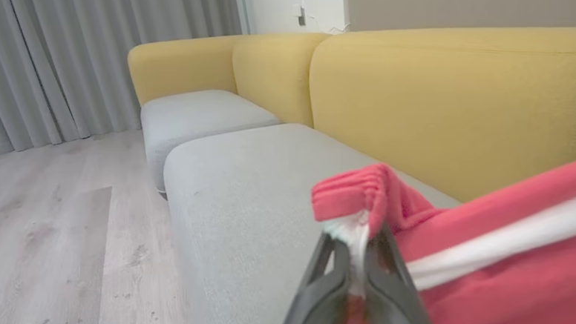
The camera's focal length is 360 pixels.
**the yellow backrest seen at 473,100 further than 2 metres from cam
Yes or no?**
no

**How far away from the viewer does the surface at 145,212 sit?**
roughly 1.710 metres

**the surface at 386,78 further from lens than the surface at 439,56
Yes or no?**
yes

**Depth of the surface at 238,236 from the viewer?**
roughly 0.698 metres

